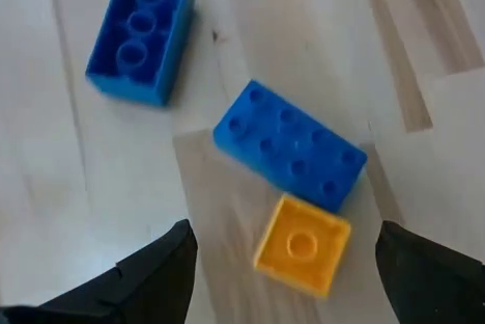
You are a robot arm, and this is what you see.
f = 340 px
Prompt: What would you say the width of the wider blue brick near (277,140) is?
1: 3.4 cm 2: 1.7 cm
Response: 1

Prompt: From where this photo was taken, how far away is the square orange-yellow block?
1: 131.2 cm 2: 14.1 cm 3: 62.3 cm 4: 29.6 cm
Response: 2

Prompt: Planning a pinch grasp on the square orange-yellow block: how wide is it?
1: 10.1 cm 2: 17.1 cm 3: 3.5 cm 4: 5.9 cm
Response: 3

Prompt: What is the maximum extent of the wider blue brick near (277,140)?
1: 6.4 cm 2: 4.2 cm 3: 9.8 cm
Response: 1

